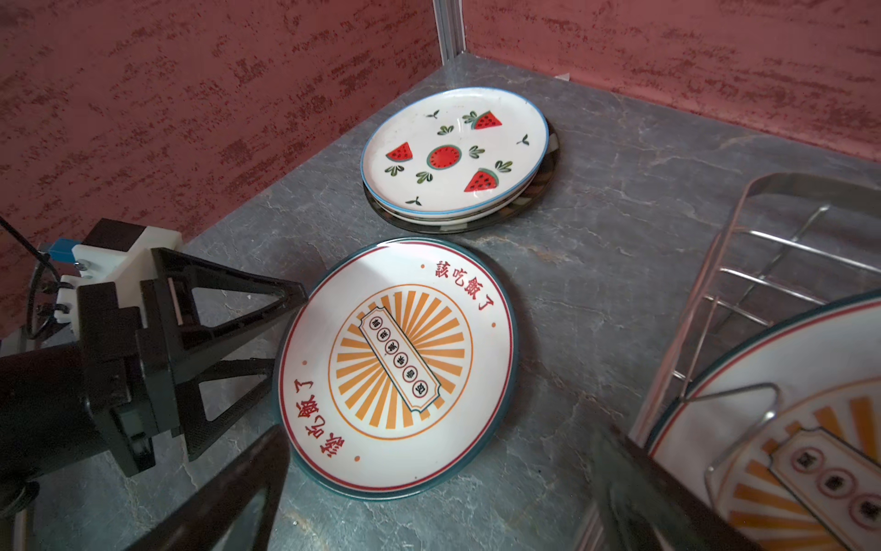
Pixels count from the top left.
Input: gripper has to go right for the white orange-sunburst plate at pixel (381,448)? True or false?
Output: False.
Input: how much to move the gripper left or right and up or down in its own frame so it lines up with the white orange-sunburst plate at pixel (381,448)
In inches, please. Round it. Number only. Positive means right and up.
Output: -1, -5
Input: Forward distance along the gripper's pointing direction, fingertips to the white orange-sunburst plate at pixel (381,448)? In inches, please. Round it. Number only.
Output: 3
